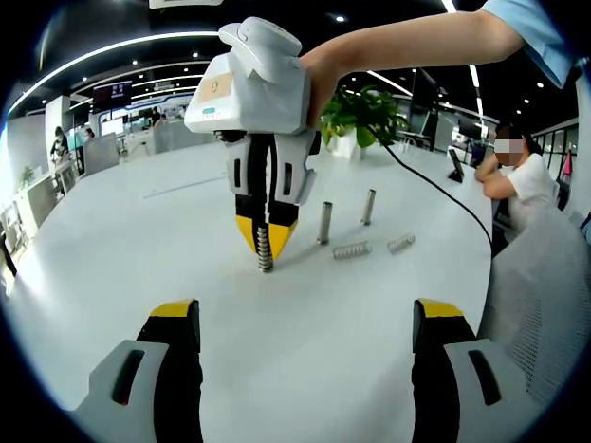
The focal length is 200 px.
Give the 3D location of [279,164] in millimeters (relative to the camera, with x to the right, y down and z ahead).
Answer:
(-13, -46, 159)

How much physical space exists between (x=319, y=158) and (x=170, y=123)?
0.83 meters

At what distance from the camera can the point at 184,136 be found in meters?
0.91

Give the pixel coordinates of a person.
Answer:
[523,189]

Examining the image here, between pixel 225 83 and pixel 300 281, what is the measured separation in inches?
7.47

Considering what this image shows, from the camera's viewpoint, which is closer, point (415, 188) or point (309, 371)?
point (309, 371)

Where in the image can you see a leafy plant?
[364,112]

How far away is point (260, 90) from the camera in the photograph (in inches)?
3.77

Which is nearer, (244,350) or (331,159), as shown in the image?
(244,350)

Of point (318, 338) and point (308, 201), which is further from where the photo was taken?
point (308, 201)

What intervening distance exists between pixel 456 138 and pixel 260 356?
6.22 meters

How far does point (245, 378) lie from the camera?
0.11 m

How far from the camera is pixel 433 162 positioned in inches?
36.53

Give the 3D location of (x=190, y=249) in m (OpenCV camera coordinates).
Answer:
(-0.140, 0.038, 0.239)

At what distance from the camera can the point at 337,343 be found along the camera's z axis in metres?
0.14

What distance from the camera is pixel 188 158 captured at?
0.69 meters

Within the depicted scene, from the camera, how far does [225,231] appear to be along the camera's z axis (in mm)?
279

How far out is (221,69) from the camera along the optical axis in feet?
0.29

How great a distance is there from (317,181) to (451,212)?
343 mm
